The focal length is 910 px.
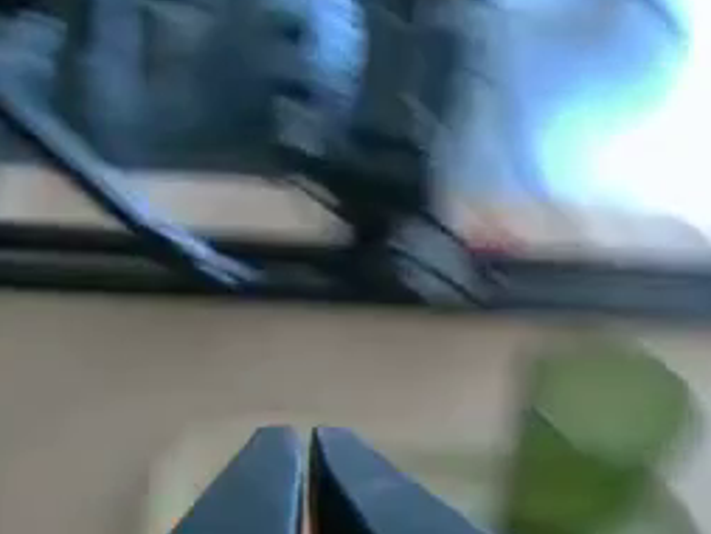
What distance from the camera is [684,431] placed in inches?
19.92

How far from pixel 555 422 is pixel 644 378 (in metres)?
0.058

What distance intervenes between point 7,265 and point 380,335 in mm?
338

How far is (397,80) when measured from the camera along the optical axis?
2.296ft

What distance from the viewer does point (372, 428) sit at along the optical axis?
69.2 centimetres

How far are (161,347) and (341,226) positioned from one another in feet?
0.601

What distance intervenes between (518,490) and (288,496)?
1.602 feet

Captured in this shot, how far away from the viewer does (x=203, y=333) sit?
2.474ft

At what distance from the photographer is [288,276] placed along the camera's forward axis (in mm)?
807

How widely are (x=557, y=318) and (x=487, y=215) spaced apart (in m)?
0.160

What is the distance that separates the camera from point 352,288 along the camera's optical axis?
2.664 feet

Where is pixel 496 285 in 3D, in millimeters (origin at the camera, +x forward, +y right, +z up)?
(843, 123, -18)

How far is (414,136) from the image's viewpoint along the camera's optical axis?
68.3 cm

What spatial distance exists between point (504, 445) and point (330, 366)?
0.491 feet

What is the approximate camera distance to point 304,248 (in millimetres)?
844

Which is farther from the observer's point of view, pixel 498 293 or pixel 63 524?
pixel 498 293

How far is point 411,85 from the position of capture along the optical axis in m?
0.699

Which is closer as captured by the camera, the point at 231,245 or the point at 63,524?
the point at 63,524

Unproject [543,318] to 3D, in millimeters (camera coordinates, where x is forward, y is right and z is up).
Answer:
(817, 160, -46)

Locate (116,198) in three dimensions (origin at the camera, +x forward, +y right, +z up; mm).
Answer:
(762, -204, 59)
